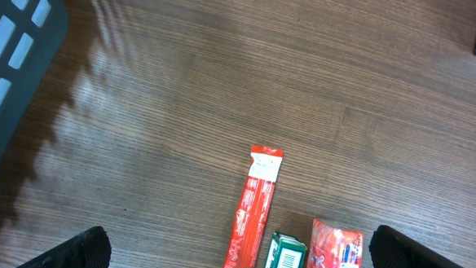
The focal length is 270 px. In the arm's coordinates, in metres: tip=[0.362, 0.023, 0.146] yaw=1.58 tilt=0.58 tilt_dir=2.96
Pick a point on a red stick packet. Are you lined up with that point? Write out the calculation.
Red stick packet: pixel (267, 157)
Going straight down, the gripper lands at: (220, 200)
Gap right in the image ≈ 0.044 m
Gap up in the image ≈ 0.042 m
Image right, in the arm's axes = (cos(yaw), sin(yaw)) = (cos(1.58), sin(1.58)) = (-0.009, 1.000)
Image up, in the arm's axes = (-sin(yaw), cos(yaw)) = (-1.000, -0.009)
Move = gap right · image right + gap up · image up = 0.044 · (-0.009, 1.000) + 0.042 · (-1.000, -0.009) = (-0.042, 0.044) m
New position = tip + move = (0.362, 0.023) + (-0.042, 0.044) = (0.320, 0.067) m
Length of the move = √((-0.042)² + 0.044²) = 0.061 m
Lined up (within 0.02 m)? 0.061 ≥ 0.02, so no
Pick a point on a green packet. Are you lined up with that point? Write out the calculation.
Green packet: pixel (287, 251)
Going straight down, the gripper lands at: (220, 200)
Gap right in the image ≈ 0.057 m
Gap up in the image ≈ -0.040 m
Image right, in the arm's axes = (cos(yaw), sin(yaw)) = (cos(1.58), sin(1.58)) = (-0.009, 1.000)
Image up, in the arm's axes = (-sin(yaw), cos(yaw)) = (-1.000, -0.009)
Move = gap right · image right + gap up · image up = 0.057 · (-0.009, 1.000) + (-0.040) · (-1.000, -0.009) = (0.039, 0.057) m
New position = tip + move = (0.362, 0.023) + (0.039, 0.057) = (0.401, 0.080) m
Length of the move = √(0.039² + 0.057²) = 0.069 m
Lined up (within 0.02 m)? 0.069 ≥ 0.02, so no
